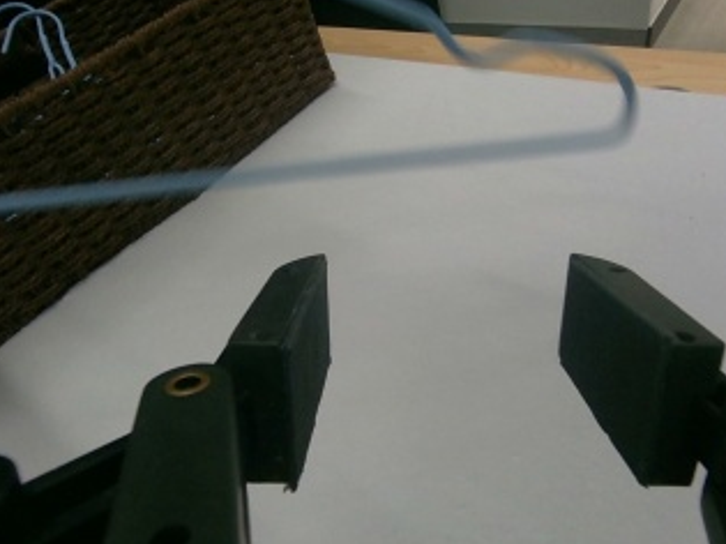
checking depth order, the point at x=404, y=150 or the point at x=628, y=388 nearer the camera?
Answer: The point at x=628, y=388.
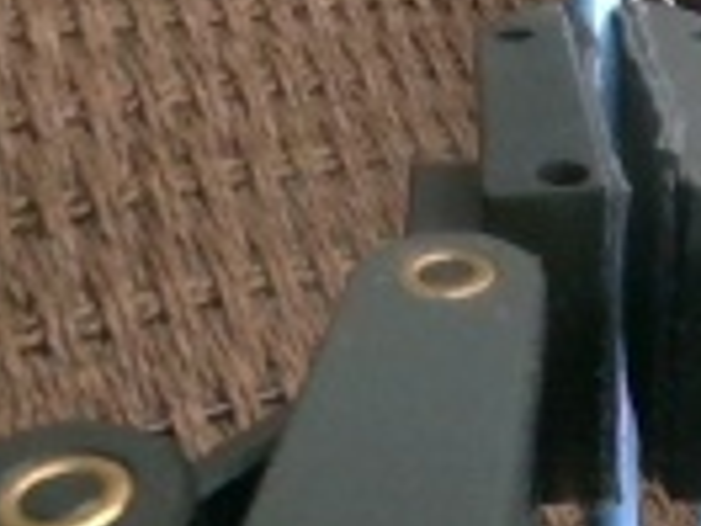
checking depth order, the point at x=687, y=204 or the point at x=82, y=151 nearer the camera?
Answer: The point at x=687, y=204.
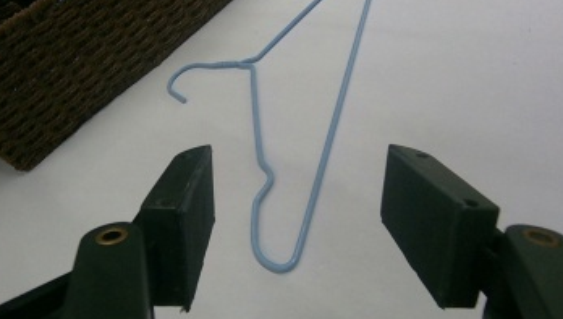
checking depth order, the point at x=54, y=2 or the point at x=358, y=199 nearer the camera?
Answer: The point at x=358, y=199.
